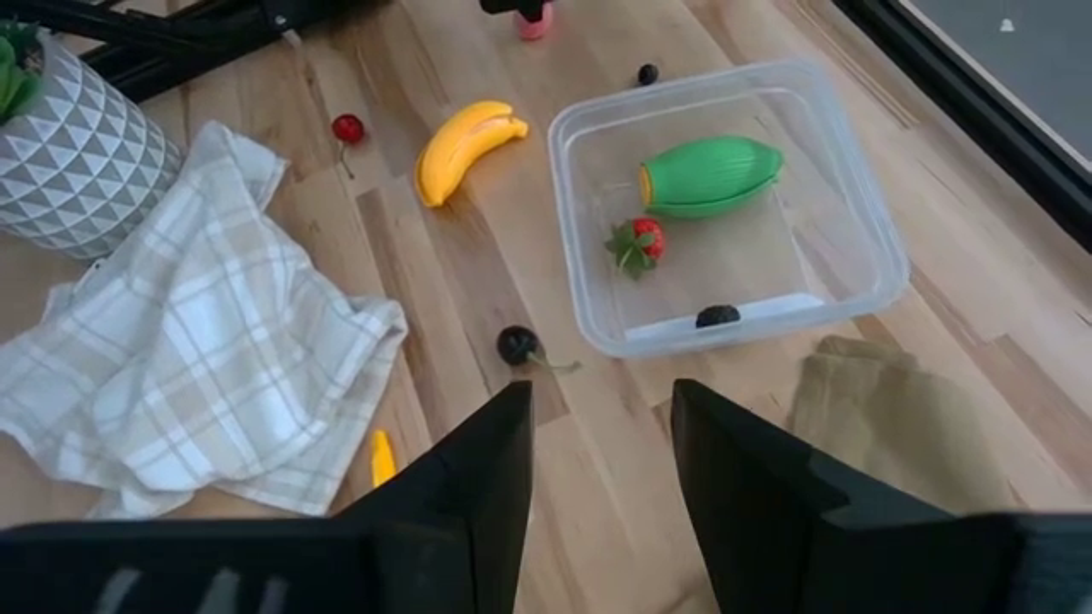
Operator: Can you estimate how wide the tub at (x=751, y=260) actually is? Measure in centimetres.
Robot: 17.4 centimetres
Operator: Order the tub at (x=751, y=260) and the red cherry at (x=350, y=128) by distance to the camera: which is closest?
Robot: the tub
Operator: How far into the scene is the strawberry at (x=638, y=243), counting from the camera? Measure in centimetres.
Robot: 34.1 centimetres
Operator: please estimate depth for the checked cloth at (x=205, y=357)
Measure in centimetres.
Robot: 33.7 centimetres
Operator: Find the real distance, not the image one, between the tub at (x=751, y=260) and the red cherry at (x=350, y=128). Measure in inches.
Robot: 12.7 inches
